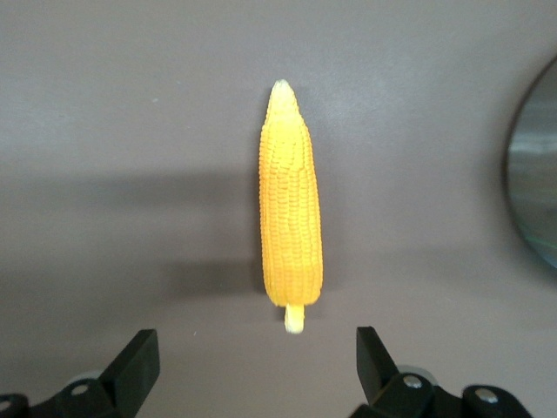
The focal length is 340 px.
how far is it the corn near x=289, y=217 to pixel x=248, y=347
A rough figure will do. Say it as you would aloud. Answer: fifteen centimetres
Along the viewing direction, how far away is pixel x=224, y=185? A rough figure will do. Say it as you would aloud. Answer: twenty-nine centimetres
Is the corn near x=289, y=217 at less than 50 centimetres from the camera? Answer: yep
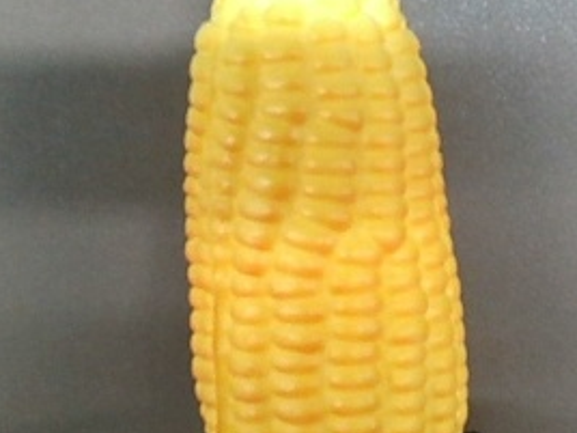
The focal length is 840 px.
how far is it pixel x=261, y=214 to pixel x=153, y=218
A rough figure will do. Say it as you would aloud. Answer: five centimetres
Along the viewing direction, how far away is the corn near x=324, y=276? A rough figure will do. Say it as you would aloud. Answer: thirteen centimetres
Is pixel x=360, y=345 at less than 10 centimetres from the camera? Answer: nope
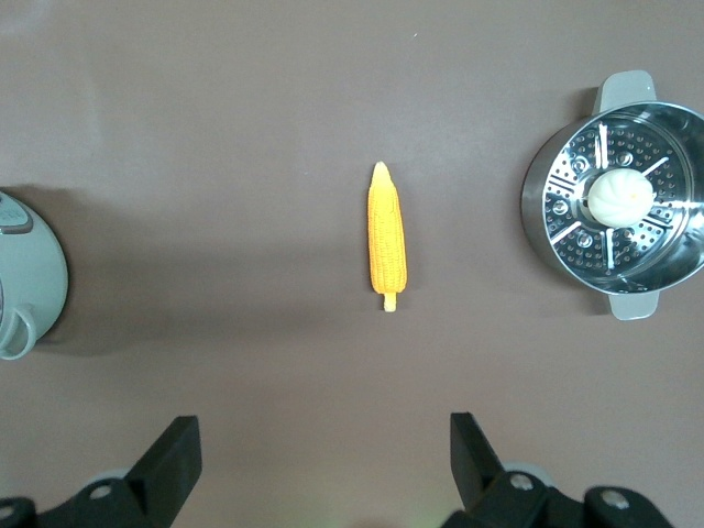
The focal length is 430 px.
how far is it the corn near x=385, y=238 to pixel x=462, y=168
A rough figure will do. Say it as you would aloud. Answer: fifteen centimetres
Along the viewing direction, how far away is the corn near x=385, y=238? A rough figure will do. Say it as you would aloud. Answer: fifty-eight centimetres
Is pixel x=462, y=168 at less than 38 centimetres from the camera? Answer: nope
